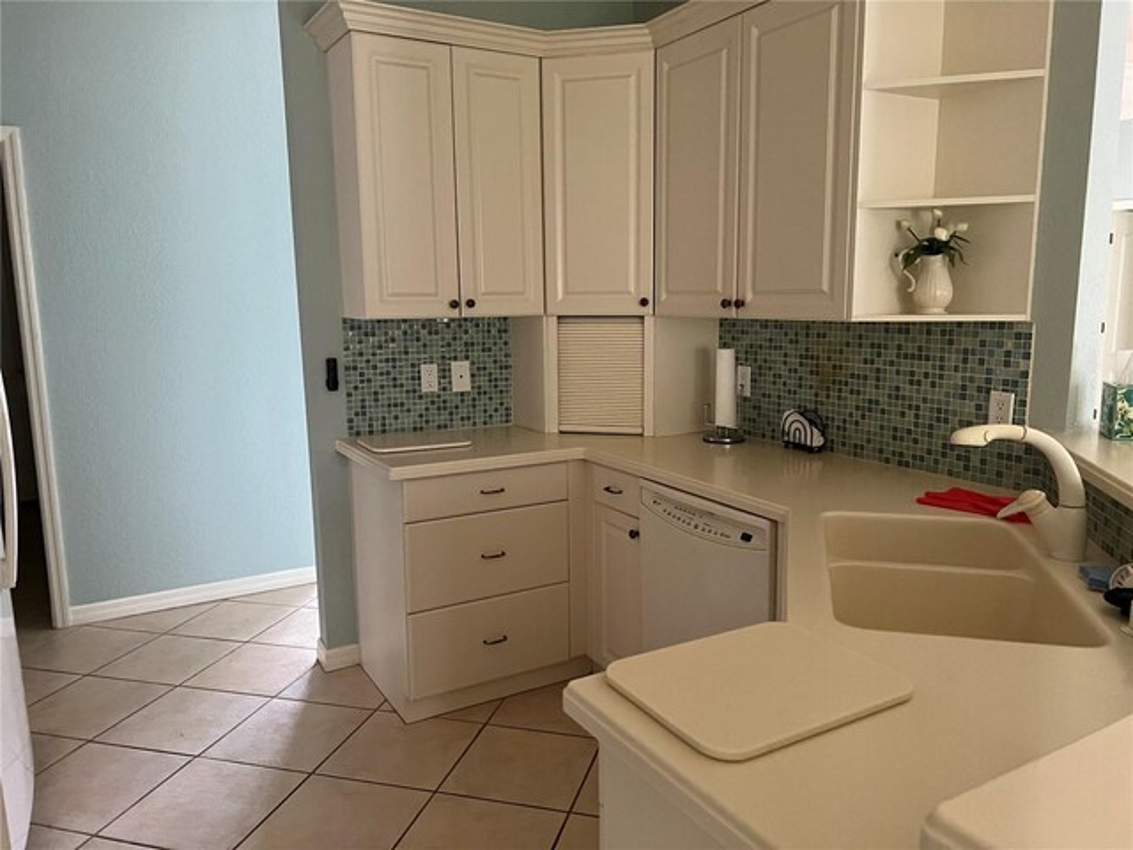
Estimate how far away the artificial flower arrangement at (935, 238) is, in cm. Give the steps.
Edge pixels: (897, 226), (968, 226)
True size: about 19.2 cm
Size in the image = 968 - 897 = 71 px
Focal length: about 850 px
Depth = focal length * true size / size in the image = 850 * 19.2 / 71 = 229.9 cm
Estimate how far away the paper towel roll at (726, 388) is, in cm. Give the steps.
Edge pixels: (726, 348), (725, 428)
True size: about 27.5 cm
Size in the image = sqrt((726 - 725)^2 + (428 - 348)^2) = 80 px
Depth = focal length * true size / size in the image = 850 * 27.5 / 80 = 292.2 cm
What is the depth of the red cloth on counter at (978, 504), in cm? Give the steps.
Edge pixels: (916, 498), (1027, 518)
True size: about 27.5 cm
Size in the image = sqrt((1027 - 916)^2 + (518 - 498)^2) = 113 px
Depth = focal length * true size / size in the image = 850 * 27.5 / 113 = 206.9 cm
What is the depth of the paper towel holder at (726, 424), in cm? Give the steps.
Edge pixels: (724, 398), (724, 445)
True size: about 16.8 cm
Size in the image = 445 - 398 = 47 px
Depth = focal length * true size / size in the image = 850 * 16.8 / 47 = 303.8 cm
